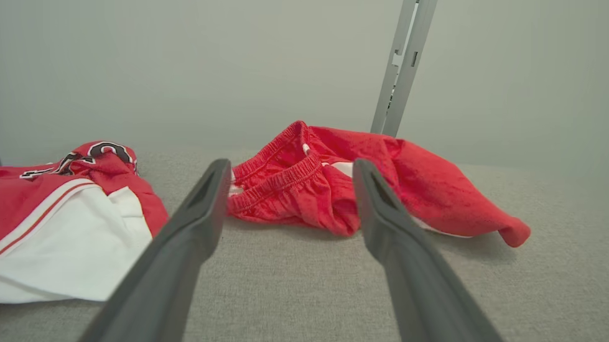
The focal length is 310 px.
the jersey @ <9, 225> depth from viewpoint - 8.8 inches.
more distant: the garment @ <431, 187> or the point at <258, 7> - The point at <258, 7>.
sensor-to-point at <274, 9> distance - 25.0 inches.
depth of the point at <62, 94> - 25.9 inches.
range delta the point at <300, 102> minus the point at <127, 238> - 19.9 inches.
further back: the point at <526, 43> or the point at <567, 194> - The point at <526, 43>.
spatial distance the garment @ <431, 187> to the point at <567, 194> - 13.1 inches.
